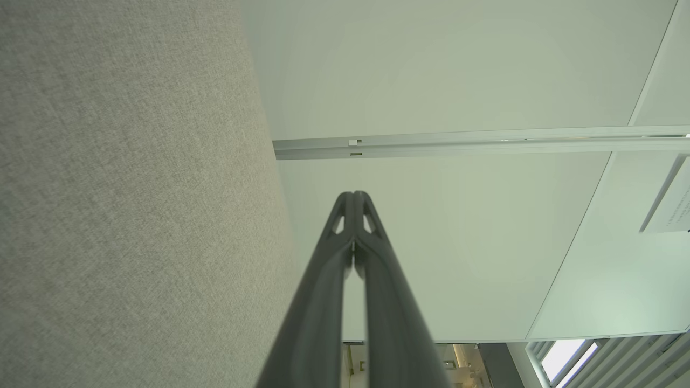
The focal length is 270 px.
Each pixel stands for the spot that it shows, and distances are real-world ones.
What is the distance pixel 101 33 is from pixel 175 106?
0.063 metres

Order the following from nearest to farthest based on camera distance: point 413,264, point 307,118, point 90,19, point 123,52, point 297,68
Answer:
point 90,19 → point 123,52 → point 297,68 → point 307,118 → point 413,264

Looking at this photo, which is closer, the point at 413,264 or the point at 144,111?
the point at 144,111

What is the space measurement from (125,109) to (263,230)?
0.224 m

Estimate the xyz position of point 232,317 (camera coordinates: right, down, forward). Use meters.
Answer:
(-0.115, 0.135, 0.260)

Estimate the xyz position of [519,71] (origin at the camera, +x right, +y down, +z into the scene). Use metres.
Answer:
(0.424, -0.273, 0.630)

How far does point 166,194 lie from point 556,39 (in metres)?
0.820

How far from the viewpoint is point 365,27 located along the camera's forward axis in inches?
23.55

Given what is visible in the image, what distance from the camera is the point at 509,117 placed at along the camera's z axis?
688 millimetres

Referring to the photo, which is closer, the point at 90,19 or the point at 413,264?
the point at 90,19

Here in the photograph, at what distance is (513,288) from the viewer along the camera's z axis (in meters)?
1.002

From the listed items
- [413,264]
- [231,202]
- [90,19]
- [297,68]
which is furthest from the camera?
[413,264]

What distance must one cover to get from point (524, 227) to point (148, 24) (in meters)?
1.035

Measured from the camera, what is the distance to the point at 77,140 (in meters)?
0.125

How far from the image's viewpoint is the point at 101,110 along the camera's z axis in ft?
0.450

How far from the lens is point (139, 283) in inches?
6.30

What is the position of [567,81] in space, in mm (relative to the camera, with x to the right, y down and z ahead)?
(554, -257, 636)

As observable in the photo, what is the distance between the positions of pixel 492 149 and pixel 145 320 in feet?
2.638

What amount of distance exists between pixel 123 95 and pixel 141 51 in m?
0.036

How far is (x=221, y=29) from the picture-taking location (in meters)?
0.262

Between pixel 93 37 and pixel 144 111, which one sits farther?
pixel 144 111

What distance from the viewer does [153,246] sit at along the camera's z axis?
0.171 m

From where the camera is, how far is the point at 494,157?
0.745m
